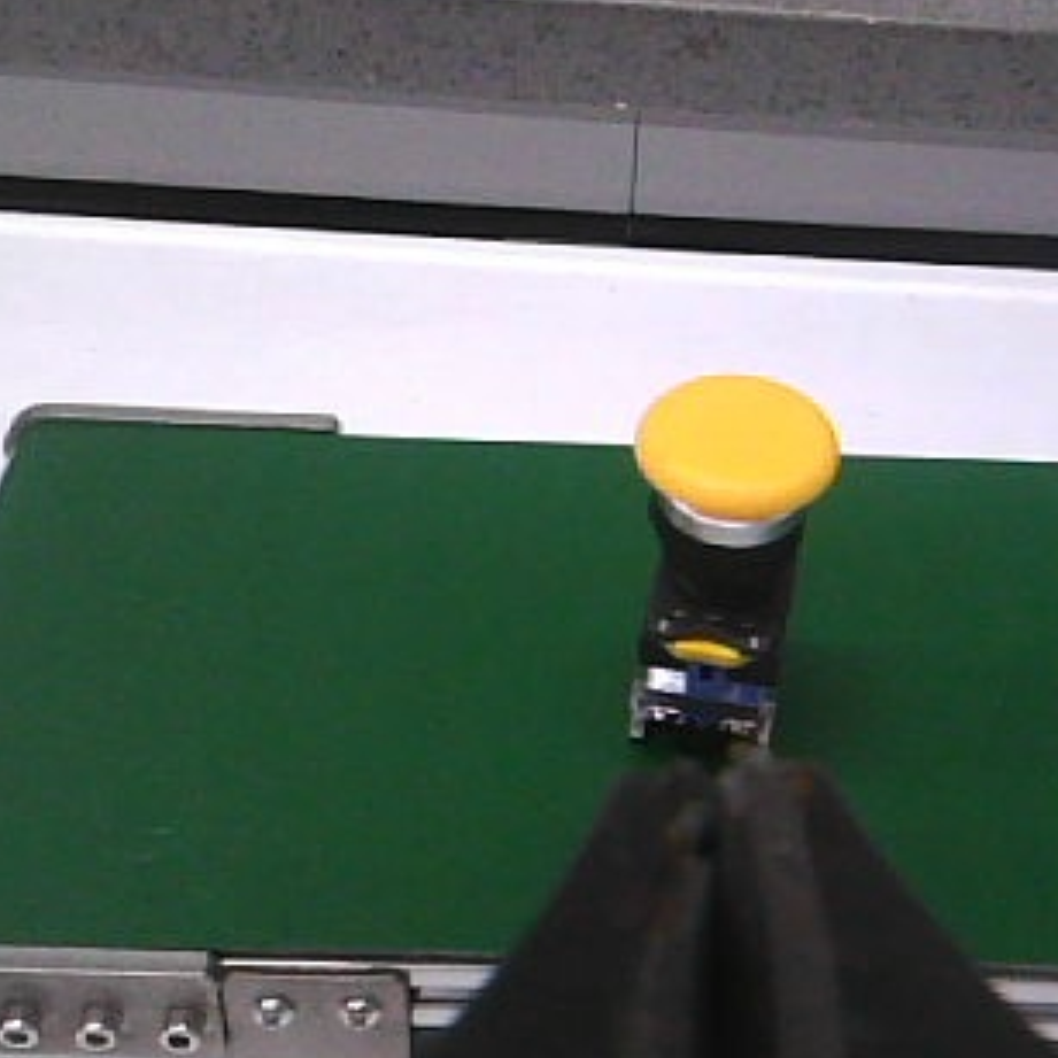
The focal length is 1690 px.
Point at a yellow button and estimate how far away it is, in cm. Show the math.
Pixel: (728, 446)
Opposite edges: (639, 448), (835, 448)
Apparent size = 835 − 639 = 196 px
Actual size ≈ 3.7 cm
Depth = focal length × actual size ÷ apparent size = 1690 × 3.7 ÷ 196 = 31.9 cm
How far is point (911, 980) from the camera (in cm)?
8.6
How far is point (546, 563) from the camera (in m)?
0.391
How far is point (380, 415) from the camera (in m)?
0.533
